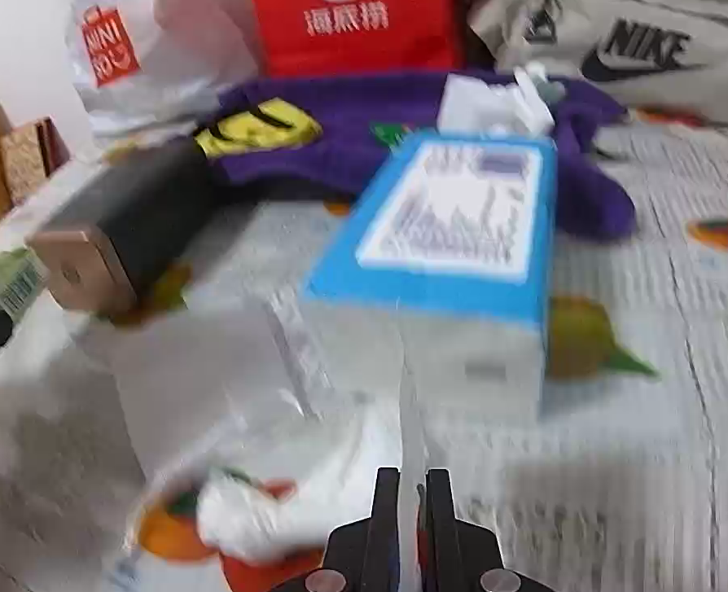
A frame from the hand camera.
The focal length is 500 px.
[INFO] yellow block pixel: No yellow block in view.
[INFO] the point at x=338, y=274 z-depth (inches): 7.4
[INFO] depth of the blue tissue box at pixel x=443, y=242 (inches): 7.5
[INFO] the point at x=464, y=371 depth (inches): 7.1
